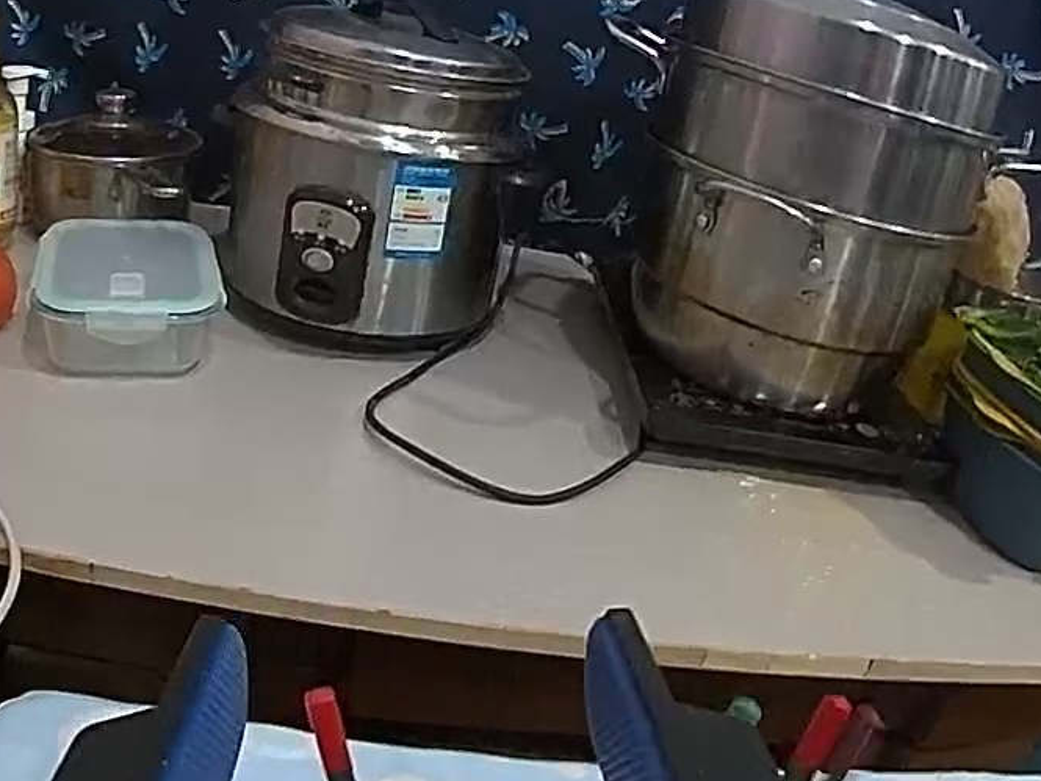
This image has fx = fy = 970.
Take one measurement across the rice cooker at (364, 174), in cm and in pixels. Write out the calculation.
Real size ≈ 23.1 cm
Opposite edges: (235, 164), (512, 187)
Apparent size = √((512 - 235)² + (187 - 164)²) = 278 px
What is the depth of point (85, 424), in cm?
64.5
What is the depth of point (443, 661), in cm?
61.4
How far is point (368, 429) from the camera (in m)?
0.699
